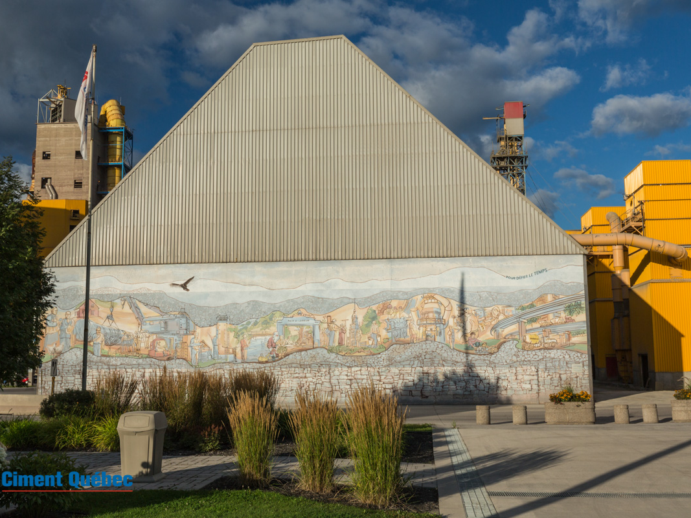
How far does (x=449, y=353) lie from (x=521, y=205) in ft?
22.8

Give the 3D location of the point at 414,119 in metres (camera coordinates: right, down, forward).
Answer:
(3.08, -6.27, 25.60)

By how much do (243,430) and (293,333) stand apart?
14.8 metres

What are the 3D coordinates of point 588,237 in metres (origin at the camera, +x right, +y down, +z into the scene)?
(12.85, -1.12, 30.47)

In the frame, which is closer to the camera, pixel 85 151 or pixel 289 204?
pixel 85 151

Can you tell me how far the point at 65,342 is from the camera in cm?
2462

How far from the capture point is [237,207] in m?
25.4

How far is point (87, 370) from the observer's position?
2460 centimetres

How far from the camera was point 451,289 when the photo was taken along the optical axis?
77.5ft

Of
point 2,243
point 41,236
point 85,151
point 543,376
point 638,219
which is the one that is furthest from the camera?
point 638,219

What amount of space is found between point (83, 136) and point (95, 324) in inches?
368

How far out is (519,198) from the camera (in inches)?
954

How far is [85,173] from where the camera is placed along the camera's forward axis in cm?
5607

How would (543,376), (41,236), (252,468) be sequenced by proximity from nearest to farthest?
(252,468)
(41,236)
(543,376)

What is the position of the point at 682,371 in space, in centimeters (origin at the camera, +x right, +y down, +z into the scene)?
(1707, 570, 2933)

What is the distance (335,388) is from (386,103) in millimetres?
12833

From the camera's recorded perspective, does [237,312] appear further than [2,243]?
Yes

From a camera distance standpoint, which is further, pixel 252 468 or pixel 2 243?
pixel 2 243

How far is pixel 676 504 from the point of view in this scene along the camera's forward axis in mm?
8108

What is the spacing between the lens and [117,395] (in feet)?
47.0

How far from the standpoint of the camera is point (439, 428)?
53.8 feet

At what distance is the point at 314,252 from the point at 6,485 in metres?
18.1

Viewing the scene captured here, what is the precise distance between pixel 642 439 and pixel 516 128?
1650 inches
